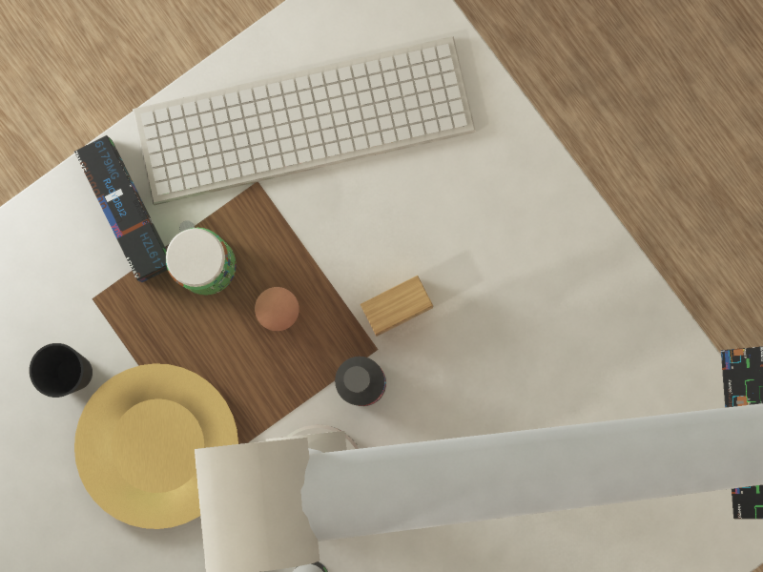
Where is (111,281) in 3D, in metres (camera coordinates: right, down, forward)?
(-0.355, -0.006, 2.110)

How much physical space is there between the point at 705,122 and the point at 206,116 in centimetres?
122.7

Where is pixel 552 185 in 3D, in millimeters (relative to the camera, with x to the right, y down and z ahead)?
(225, -132, 2107)

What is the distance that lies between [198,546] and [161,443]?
142mm

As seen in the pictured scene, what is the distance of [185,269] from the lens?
6.547 ft

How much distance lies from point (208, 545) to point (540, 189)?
93.7 cm

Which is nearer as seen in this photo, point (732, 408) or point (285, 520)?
point (285, 520)

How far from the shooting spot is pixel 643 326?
208.9cm

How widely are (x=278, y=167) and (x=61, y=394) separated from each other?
0.40 meters

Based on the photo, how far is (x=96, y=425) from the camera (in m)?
2.08

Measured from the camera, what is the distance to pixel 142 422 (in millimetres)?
2089

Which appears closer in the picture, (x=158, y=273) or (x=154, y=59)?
(x=158, y=273)

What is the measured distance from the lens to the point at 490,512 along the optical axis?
1.36m

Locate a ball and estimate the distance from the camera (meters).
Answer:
(277, 309), 2.044 meters

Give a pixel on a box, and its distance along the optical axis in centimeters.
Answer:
(123,208), 207.5 centimeters

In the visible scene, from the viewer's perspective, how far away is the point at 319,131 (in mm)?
2106

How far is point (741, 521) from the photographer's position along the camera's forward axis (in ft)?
6.78

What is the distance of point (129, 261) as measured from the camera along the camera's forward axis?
2.07 metres

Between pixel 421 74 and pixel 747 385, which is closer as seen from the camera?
pixel 747 385
